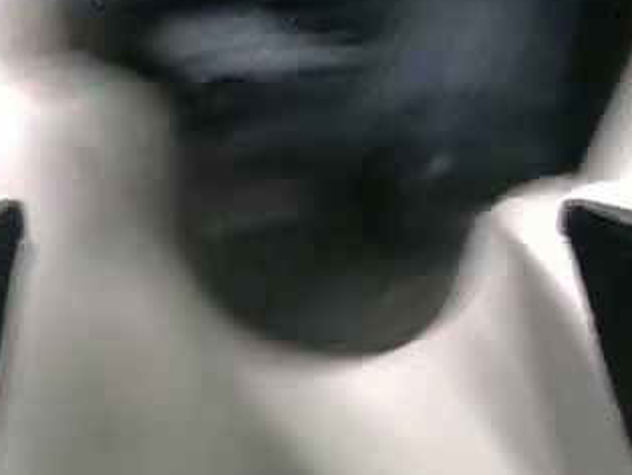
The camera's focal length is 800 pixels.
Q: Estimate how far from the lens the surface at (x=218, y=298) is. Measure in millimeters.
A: The distance from the camera to the surface at (x=218, y=298) is 111 millimeters.
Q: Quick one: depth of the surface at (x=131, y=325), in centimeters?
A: In this image, the depth of the surface at (x=131, y=325) is roughly 10.8 centimeters.
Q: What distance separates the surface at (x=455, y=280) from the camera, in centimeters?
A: From the viewpoint of this photo, the surface at (x=455, y=280) is 10.8 centimeters away.
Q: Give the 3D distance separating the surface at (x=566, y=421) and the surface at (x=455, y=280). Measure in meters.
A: The estimated distance from the surface at (x=455, y=280) to the surface at (x=566, y=421) is 0.022 meters.
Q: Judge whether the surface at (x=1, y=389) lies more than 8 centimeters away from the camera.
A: yes
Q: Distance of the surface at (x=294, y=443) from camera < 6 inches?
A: yes
